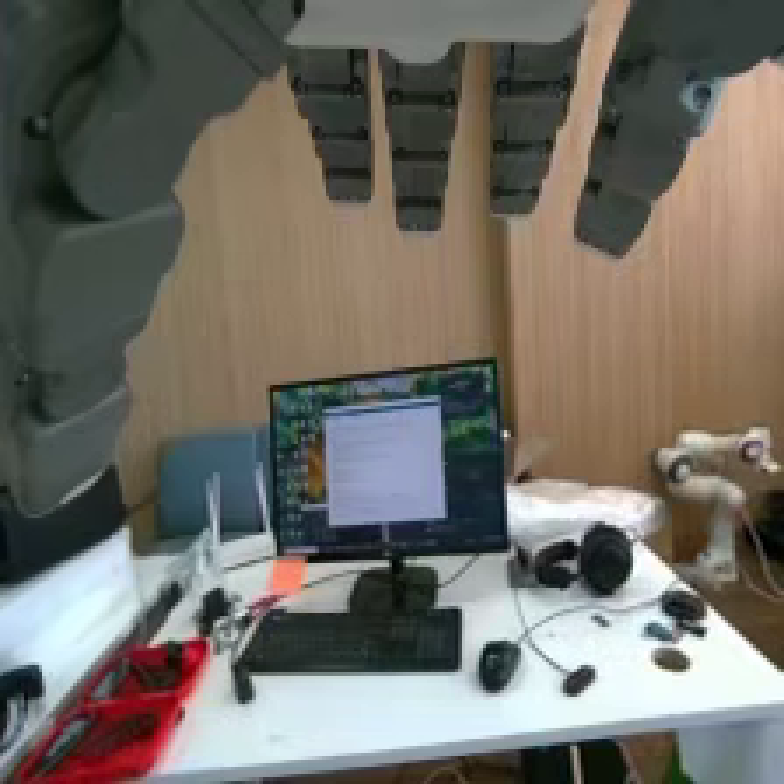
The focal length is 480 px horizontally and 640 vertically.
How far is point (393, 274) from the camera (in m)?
2.719
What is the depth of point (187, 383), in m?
2.792
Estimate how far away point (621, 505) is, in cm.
116.5
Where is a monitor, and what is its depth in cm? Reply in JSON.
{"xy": [393, 467], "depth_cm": 109.6}
